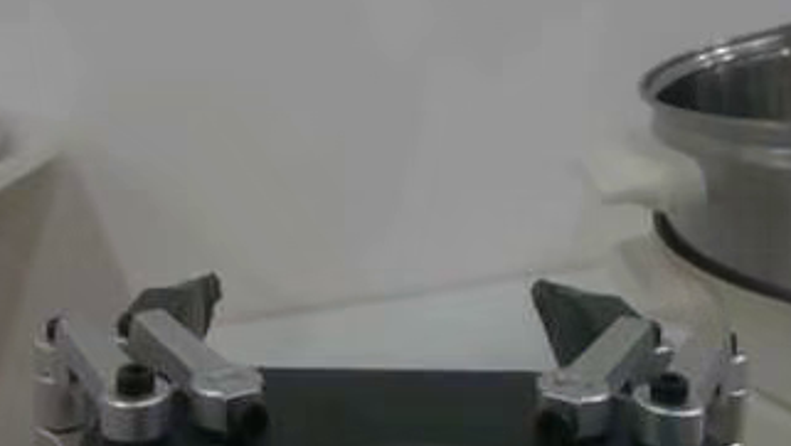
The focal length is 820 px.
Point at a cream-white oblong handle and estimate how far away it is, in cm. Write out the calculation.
Location: (644, 173)
Endpoints: (585, 172), (701, 172)
Apparent span = 701 - 585 = 116 px
Physical span ≈ 5.1 cm
Distance from the camera = focal length * physical span / apparent span = 820 * 5.1 / 116 = 36.1 cm
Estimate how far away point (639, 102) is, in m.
0.721
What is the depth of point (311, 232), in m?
0.768
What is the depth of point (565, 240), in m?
0.741
